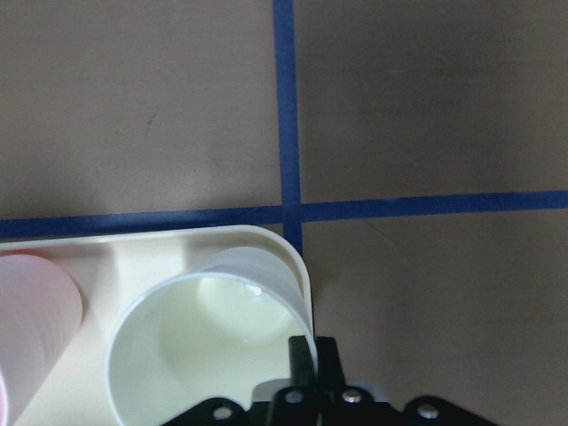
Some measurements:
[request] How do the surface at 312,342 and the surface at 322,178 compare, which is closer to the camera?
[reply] The surface at 312,342.
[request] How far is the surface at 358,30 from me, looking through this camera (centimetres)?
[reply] About 20.3 centimeters.
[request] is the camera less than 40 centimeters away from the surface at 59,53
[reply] Yes.
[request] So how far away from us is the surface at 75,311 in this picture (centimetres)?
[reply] About 21.0 centimeters.
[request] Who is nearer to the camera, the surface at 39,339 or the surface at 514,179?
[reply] The surface at 39,339.
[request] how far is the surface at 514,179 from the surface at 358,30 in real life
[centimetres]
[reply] About 11.3 centimeters.
